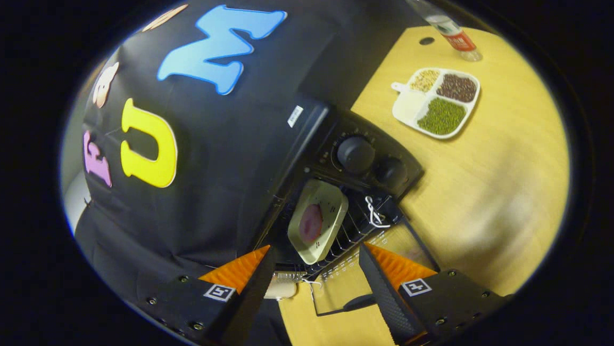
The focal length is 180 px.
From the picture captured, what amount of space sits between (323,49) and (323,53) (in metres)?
0.013

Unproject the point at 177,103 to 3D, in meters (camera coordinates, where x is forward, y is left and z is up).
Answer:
(0.304, 0.331, 0.202)

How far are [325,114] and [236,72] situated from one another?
0.324 m

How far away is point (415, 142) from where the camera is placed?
0.235 metres

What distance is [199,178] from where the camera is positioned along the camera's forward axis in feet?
1.469

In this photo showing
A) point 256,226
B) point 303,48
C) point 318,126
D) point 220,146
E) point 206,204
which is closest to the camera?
point 318,126

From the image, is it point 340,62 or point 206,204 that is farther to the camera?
point 206,204

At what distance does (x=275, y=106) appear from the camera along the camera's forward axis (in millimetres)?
376

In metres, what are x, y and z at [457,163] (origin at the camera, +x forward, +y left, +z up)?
(0.160, -0.202, 0.017)

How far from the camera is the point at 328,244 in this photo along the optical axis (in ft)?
0.737

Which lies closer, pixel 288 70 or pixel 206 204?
pixel 288 70

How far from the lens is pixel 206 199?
1.711 ft

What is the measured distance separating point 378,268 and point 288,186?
119 mm

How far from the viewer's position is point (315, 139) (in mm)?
148

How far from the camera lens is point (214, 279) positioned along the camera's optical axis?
0.252 ft

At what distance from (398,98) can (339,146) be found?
23.8cm

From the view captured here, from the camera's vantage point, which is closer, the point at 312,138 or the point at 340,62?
the point at 312,138

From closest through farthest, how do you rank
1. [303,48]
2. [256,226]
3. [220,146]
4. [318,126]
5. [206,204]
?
[318,126], [256,226], [303,48], [220,146], [206,204]

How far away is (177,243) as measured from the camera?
1.797ft

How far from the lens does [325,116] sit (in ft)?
0.451

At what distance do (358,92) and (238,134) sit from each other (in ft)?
1.109

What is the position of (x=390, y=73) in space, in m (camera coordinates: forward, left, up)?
(0.321, -0.206, 0.286)

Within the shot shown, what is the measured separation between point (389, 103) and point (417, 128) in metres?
0.126
